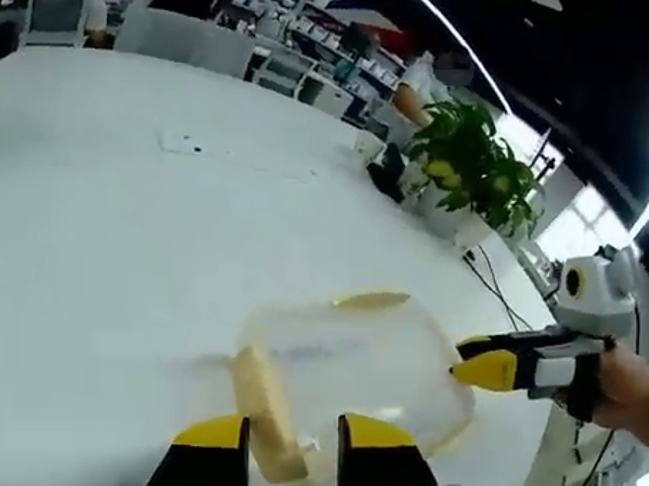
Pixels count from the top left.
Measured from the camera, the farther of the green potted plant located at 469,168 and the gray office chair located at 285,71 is the gray office chair.
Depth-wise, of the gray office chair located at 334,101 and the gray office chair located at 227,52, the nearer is the gray office chair located at 227,52.
